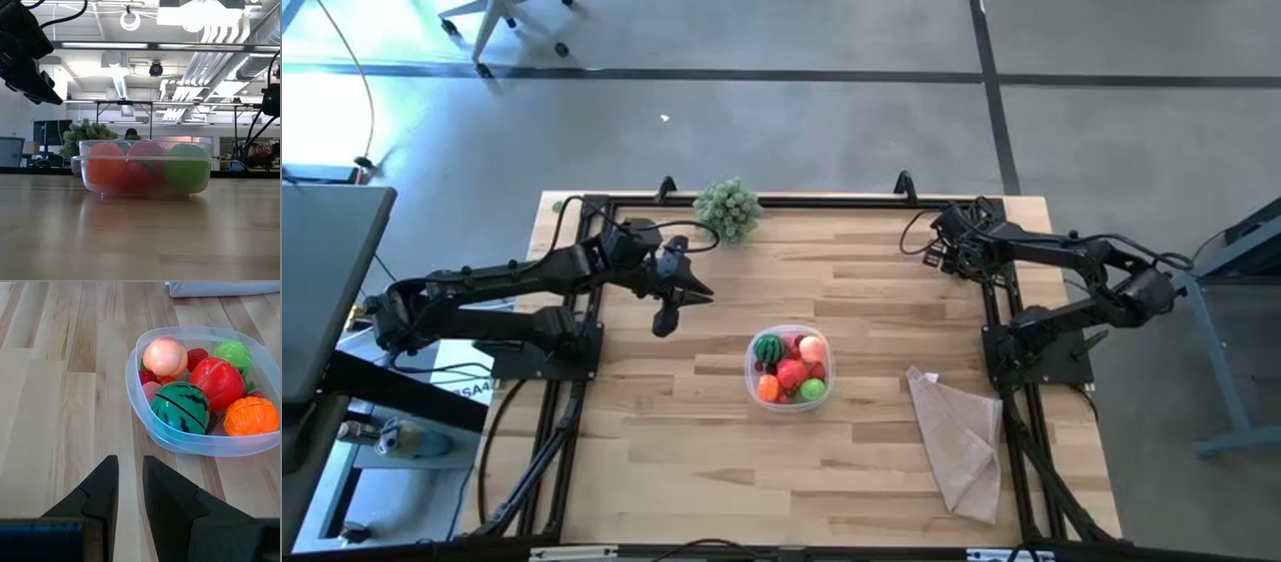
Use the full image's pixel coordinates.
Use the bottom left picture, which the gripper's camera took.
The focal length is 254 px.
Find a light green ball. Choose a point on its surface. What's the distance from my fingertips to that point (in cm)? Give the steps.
Where the fingertips would meet: at (135, 468), depth ≈ 11.0 cm
Light green ball: at (233, 354), depth ≈ 29.1 cm
Forward = object depth - fingertip depth = 29.1 - 11.0 = 18.1 cm
Right of the fingertips ≈ 13.1 cm
Down from the fingertips ≈ -10.1 cm
Distance = √(forward² + right² + down²) = √(18.1² + 13.1² + (-10.1)²) = 24.5 cm
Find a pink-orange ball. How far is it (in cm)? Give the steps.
Location: (164, 356)
Edges: (143, 357), (187, 357)
Span in the image = 187 - 143 = 44 px
Actual span ≈ 5.2 cm
Depth = focal length · actual span / span in the image = 254 · 5.2 / 44 = 30.0 cm
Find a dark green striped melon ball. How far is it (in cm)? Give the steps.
Location: (180, 410)
Edges: (153, 398), (209, 412)
Span in the image = √((209 - 153)² + (412 - 398)²) = 58 px
Actual span ≈ 5.7 cm
Depth = focal length · actual span / span in the image = 254 · 5.7 / 58 = 25.0 cm
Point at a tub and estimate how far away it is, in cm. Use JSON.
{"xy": [266, 441], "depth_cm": 24.3}
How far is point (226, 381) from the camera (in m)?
0.253
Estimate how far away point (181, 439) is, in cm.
24.8
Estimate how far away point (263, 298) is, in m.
0.465
